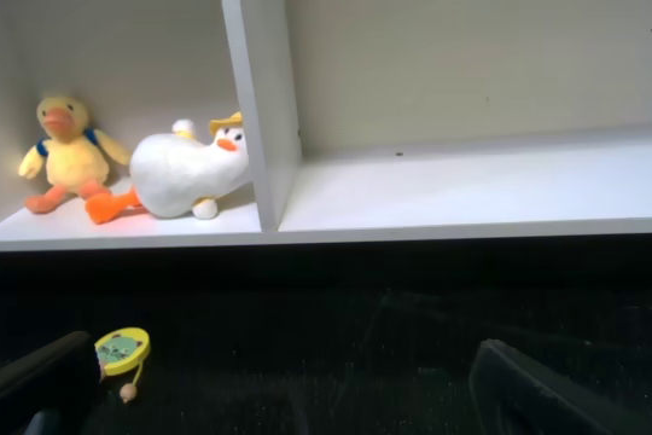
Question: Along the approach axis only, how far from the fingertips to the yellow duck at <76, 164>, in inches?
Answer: The yellow duck at <76, 164> is 12.7 inches ahead.

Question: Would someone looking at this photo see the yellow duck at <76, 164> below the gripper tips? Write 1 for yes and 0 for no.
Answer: 0.

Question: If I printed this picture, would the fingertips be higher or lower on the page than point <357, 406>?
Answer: The fingertips are higher in the picture.

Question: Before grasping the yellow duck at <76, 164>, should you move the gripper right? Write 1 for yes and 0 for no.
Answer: 0

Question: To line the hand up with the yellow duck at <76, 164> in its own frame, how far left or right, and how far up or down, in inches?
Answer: Move 9.0 inches left and 2.9 inches down.

